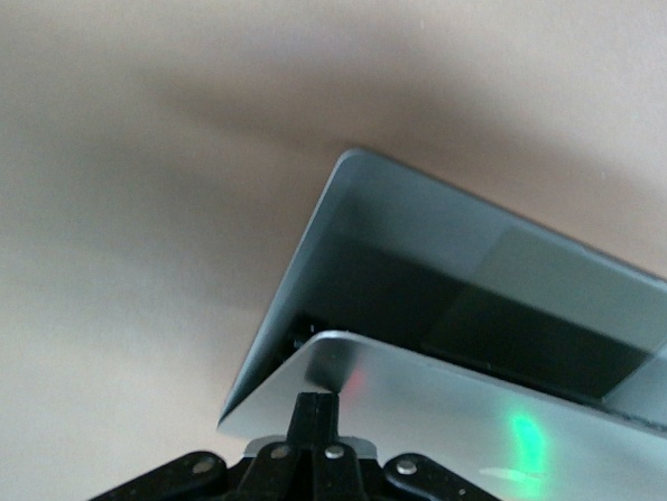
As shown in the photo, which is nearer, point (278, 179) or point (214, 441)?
point (278, 179)

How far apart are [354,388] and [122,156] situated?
0.137 m

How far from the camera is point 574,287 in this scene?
0.226 metres

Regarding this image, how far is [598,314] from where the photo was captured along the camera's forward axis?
0.238 meters

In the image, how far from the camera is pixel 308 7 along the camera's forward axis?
0.512ft

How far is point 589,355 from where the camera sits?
0.841 feet

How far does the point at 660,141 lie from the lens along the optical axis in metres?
0.185

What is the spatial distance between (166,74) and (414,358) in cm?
14.1

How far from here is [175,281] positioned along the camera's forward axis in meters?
0.226

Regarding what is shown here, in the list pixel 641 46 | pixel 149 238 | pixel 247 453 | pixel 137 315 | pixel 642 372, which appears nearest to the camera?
pixel 247 453

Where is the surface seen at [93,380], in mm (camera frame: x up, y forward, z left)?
(-80, 269, 148)

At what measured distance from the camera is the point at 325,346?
148 mm

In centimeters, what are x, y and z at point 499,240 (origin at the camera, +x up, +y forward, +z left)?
(0.5, 20.9, -8.1)

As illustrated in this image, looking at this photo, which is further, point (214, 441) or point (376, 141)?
point (214, 441)

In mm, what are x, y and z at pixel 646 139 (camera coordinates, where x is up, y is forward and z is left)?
(48, 184, -136)

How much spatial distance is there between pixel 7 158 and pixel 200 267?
3.64 inches

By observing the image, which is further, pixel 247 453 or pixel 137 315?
pixel 137 315

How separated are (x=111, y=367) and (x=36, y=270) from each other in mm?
74

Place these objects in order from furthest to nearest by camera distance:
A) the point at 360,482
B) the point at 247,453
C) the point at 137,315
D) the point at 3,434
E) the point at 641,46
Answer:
the point at 3,434
the point at 137,315
the point at 641,46
the point at 247,453
the point at 360,482

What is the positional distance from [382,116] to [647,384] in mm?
249

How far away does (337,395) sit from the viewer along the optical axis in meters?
0.172

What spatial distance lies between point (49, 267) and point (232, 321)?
9.4cm

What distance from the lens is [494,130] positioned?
7.16 inches
